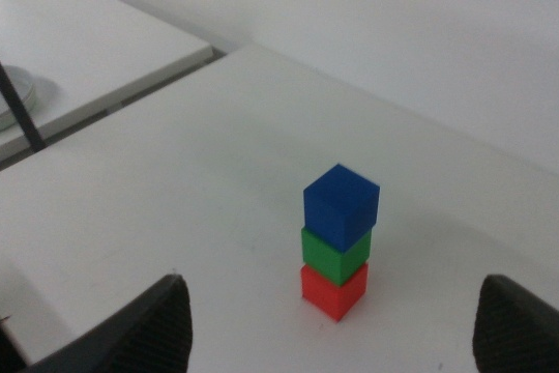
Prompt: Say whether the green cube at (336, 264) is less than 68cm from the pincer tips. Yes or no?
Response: Yes

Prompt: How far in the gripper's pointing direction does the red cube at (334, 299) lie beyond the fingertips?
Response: 30.3cm

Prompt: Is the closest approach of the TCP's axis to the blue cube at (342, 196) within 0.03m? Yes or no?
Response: No

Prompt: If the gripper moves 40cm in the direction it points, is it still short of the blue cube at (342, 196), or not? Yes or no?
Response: No

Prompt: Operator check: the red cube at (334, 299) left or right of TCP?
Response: Right

